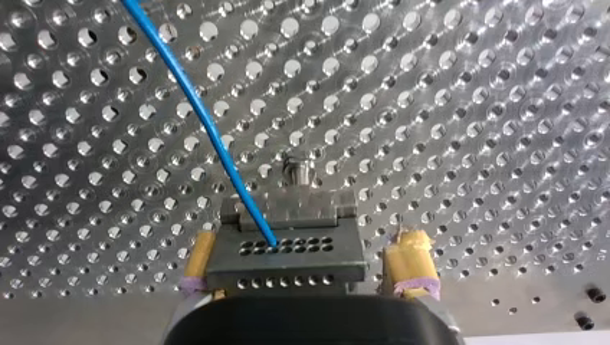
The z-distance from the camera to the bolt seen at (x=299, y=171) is 9.7 inches.
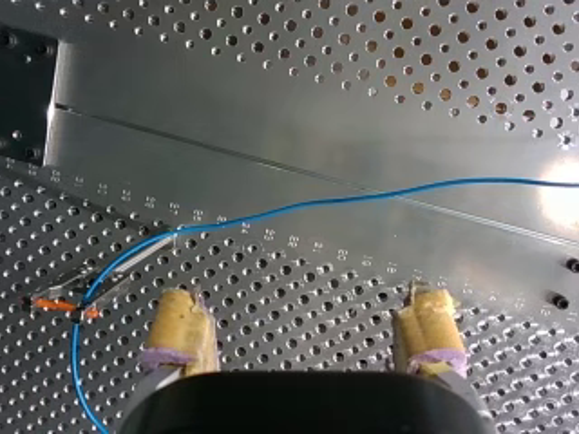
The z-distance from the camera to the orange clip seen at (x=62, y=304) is 11.2 inches.
